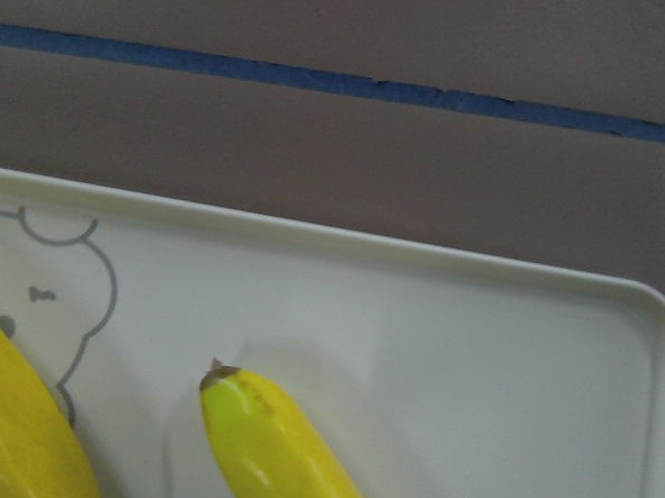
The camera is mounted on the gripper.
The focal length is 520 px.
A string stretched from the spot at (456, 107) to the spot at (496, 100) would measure 0.020 meters.
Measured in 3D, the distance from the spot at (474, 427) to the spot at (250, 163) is 0.150 meters.
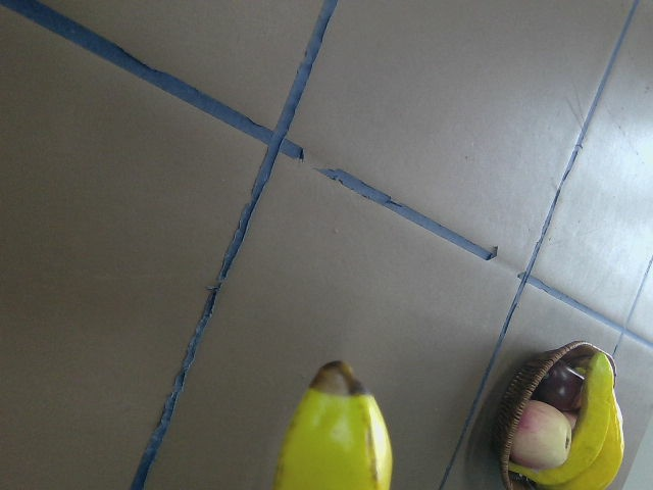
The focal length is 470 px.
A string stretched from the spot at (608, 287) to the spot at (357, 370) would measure 0.521 meters.
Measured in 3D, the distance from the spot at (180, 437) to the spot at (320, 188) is 0.208 meters.
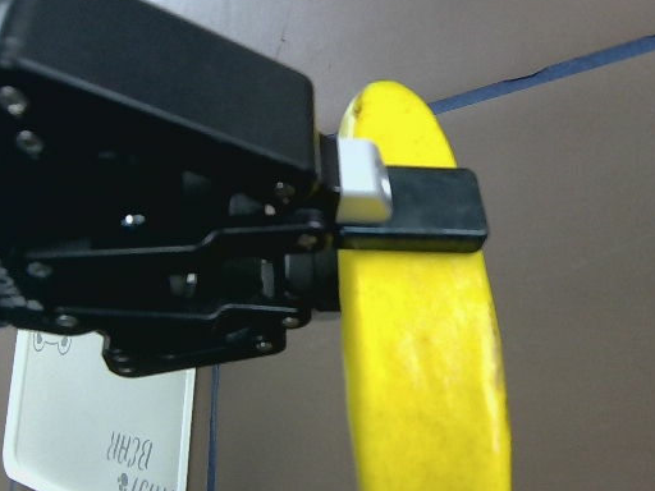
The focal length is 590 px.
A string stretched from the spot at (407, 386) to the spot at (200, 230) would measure 0.059 meters.
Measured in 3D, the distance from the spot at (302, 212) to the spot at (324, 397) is 0.332 meters.
